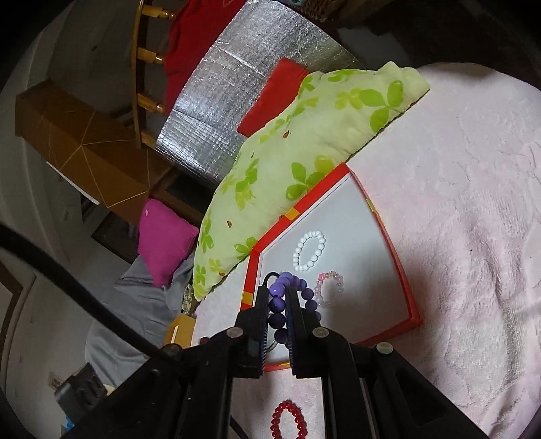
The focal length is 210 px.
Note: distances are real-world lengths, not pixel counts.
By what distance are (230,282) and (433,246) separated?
50.5 centimetres

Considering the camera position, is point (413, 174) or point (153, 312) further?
point (153, 312)

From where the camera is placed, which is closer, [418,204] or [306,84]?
[418,204]

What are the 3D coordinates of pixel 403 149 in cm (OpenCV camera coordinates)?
(19.4, -13.2, 24.7)

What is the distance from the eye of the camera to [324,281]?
25.3 centimetres

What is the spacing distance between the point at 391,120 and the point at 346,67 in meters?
0.574

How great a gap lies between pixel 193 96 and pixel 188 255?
773mm

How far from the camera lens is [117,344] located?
68.1 centimetres

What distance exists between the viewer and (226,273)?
605 mm

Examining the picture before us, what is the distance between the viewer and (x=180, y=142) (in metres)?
0.949

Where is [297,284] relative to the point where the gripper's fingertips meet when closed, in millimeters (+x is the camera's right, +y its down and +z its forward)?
(15, -4, 15)

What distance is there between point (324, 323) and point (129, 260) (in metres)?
4.685

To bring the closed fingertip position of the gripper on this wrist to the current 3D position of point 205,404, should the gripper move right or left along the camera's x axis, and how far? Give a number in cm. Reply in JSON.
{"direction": "left", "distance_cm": 1.9}

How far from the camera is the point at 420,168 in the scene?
208 mm

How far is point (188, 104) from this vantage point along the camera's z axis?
792 millimetres

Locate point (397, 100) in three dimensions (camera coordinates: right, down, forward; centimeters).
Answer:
(21.4, -23.9, 25.2)

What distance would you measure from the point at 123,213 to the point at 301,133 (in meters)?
1.237

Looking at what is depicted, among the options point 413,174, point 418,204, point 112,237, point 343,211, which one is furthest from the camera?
point 112,237

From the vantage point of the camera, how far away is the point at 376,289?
18.7 cm

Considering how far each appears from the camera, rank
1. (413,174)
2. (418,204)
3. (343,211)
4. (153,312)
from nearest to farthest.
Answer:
(418,204), (413,174), (343,211), (153,312)

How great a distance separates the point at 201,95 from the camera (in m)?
0.761

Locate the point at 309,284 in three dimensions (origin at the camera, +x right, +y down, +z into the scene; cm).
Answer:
(4.8, 6.4, 27.7)

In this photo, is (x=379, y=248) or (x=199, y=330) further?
(x=199, y=330)

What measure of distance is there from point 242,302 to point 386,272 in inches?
10.16

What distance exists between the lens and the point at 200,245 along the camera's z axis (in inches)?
26.11

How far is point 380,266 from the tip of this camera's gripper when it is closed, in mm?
130

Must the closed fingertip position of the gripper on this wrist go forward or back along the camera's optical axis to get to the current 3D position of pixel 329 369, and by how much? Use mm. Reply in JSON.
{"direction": "back", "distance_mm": 74}
